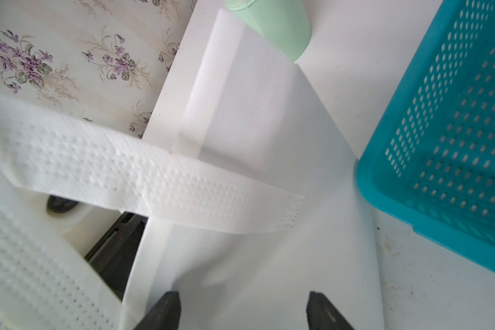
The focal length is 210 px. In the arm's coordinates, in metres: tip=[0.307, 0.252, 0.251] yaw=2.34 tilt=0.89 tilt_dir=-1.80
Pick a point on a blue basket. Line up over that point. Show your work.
Blue basket: pixel (447, 169)
Where the gripper would land: (338, 262)
Gap right in the image ≈ 0.131 m
Gap up in the image ≈ 0.105 m
Image right, in the arm's axes = (cos(yaw), sin(yaw)) = (cos(2.34), sin(2.34)) = (-0.696, 0.718)
Image up, in the arm's axes = (-sin(yaw), cos(yaw)) = (-0.718, -0.696)
Move = gap right × image right + gap up × image up = 0.131 × (-0.696, 0.718) + 0.105 × (-0.718, -0.696) = (-0.167, 0.021) m
Target = tip + move = (0.307, 0.252) + (-0.167, 0.021) = (0.140, 0.273) m
Distance to move = √((-0.167)² + 0.021²) = 0.168 m
Already lined up (within 0.02 m)? 0.168 ≥ 0.02, so no
